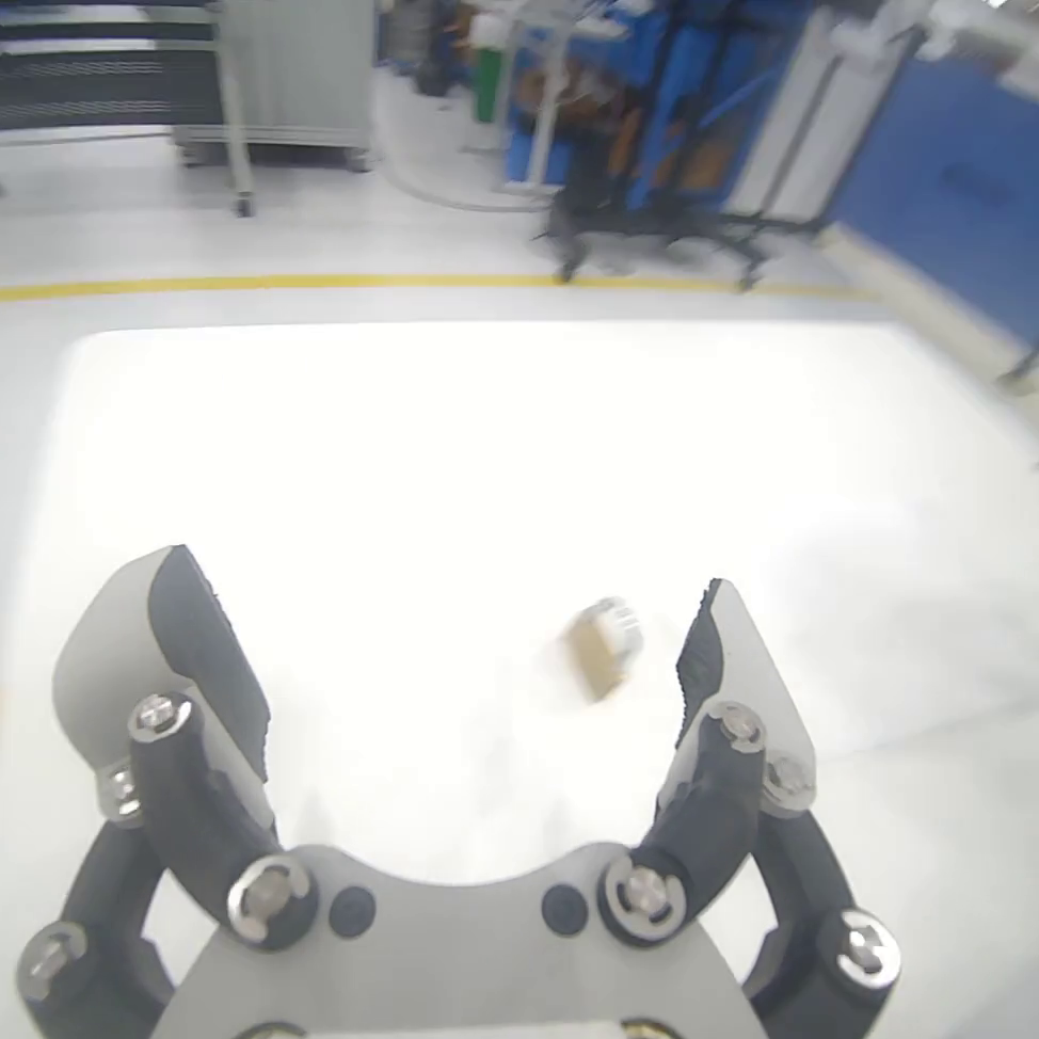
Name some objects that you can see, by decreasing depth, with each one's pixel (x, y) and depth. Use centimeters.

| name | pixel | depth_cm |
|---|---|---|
| green bin | [490, 32] | 272.0 |
| small brown cardboard box | [600, 669] | 27.9 |

